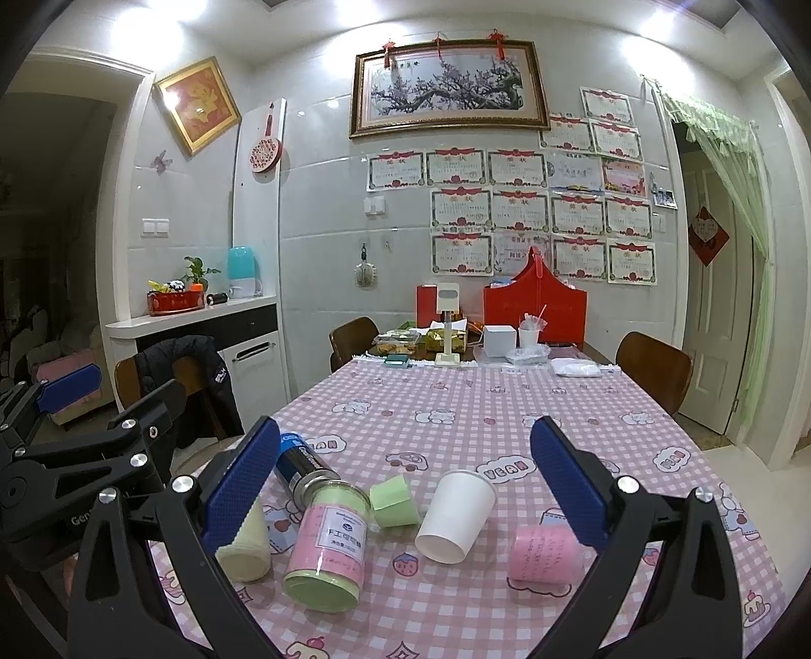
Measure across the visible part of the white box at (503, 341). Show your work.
Physical size ≈ 10.4 cm
Endpoints: (484, 341), (516, 341)
Size in pixels = 516 - 484 = 32 px
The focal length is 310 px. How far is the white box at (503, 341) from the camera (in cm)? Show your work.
Distance from the camera = focal length * physical size / size in pixels = 310 * 10.4 / 32 = 100.8 cm
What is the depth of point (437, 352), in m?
1.030
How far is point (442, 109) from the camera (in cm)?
120.6
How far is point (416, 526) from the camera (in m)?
0.310
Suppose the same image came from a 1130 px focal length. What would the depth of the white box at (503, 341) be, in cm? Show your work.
Distance from the camera = focal length * physical size / size in pixels = 1130 * 10.4 / 32 = 367.2 cm
